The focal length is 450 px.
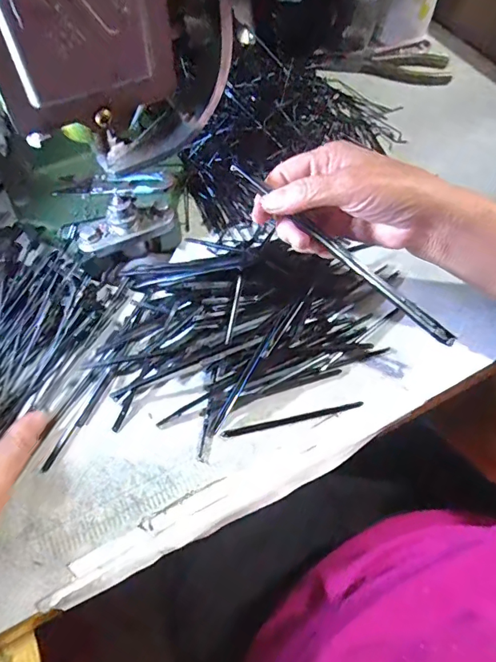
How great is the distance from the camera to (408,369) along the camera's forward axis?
13.20 inches

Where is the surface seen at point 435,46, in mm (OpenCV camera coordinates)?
(223, -340, 542)

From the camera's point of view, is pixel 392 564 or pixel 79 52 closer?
pixel 79 52

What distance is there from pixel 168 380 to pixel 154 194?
0.538 ft

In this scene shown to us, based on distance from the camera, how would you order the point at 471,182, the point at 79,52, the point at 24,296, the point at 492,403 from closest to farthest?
the point at 79,52 → the point at 24,296 → the point at 471,182 → the point at 492,403

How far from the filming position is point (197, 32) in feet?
0.857

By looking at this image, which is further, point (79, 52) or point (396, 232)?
point (396, 232)

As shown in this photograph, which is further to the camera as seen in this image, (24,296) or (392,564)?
(24,296)

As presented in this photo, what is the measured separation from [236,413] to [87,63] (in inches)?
8.68

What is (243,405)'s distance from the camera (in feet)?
1.037

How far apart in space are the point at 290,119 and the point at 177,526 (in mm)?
352

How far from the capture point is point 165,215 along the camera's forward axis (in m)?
0.363

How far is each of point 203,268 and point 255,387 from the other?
0.103m

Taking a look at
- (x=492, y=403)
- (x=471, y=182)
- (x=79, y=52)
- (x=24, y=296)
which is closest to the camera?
(x=79, y=52)

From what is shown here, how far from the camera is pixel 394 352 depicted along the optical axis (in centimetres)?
34.2

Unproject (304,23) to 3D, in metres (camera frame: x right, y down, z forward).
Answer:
(0.063, -0.340, 0.503)

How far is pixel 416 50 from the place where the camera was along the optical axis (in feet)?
1.761

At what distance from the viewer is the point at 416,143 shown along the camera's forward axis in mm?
470

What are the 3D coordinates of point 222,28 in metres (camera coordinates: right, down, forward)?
(-0.015, -0.177, 0.266)

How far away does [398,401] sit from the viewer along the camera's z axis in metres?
0.324

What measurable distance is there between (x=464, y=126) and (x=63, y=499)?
0.523 m

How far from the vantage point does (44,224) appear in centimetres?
37.4

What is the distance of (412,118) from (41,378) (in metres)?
0.452
